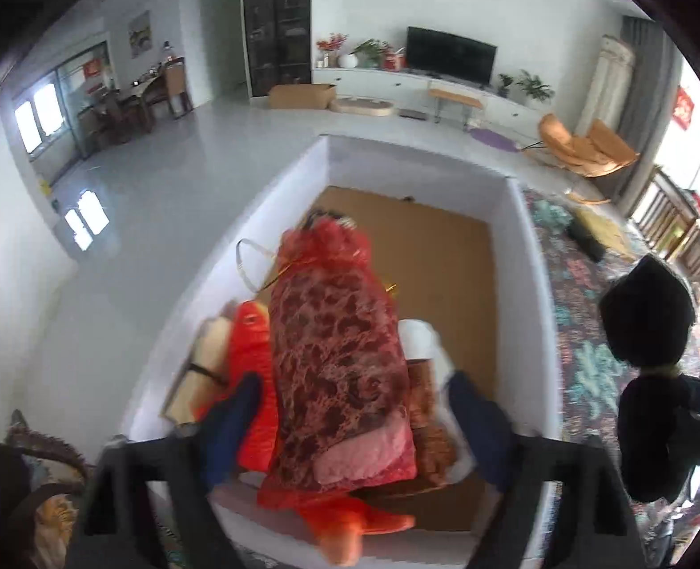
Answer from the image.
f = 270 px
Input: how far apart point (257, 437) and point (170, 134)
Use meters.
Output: 3.631m
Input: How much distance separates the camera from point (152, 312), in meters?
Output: 1.075m
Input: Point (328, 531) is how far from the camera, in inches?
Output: 4.2in
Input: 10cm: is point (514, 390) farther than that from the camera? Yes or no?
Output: yes
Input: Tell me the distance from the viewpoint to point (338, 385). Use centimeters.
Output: 9.9cm
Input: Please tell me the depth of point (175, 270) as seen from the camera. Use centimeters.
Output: 122.3cm
